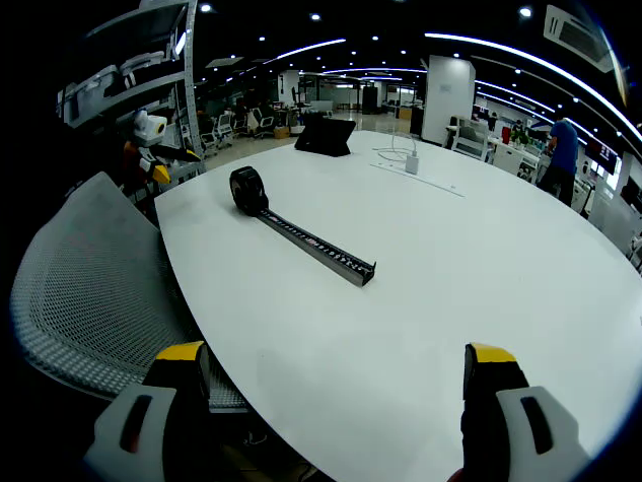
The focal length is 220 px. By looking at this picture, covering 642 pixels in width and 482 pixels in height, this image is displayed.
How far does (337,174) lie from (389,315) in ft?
1.399

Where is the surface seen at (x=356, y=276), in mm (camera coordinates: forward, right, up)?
(255, 43, -43)

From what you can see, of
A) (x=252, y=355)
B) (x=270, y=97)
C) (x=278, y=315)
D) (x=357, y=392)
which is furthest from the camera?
(x=270, y=97)

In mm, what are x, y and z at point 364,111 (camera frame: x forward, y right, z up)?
(5662, 1294, 4004)

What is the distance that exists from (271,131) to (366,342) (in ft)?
18.246

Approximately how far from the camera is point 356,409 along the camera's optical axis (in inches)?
5.63

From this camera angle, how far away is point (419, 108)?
4788mm

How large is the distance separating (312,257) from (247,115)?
573.1 centimetres

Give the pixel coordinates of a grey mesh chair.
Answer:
(89, 302)

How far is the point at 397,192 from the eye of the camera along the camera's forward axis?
465 mm

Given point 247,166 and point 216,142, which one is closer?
point 247,166

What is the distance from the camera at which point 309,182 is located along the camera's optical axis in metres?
0.519

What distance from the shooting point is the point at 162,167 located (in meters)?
0.325

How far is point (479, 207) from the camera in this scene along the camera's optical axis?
0.414 meters

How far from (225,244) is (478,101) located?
22.700 ft

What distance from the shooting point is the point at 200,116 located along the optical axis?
3.714 meters

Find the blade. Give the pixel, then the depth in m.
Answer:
(316, 244), 0.307 m

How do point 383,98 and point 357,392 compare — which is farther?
point 383,98

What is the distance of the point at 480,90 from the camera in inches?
142.58
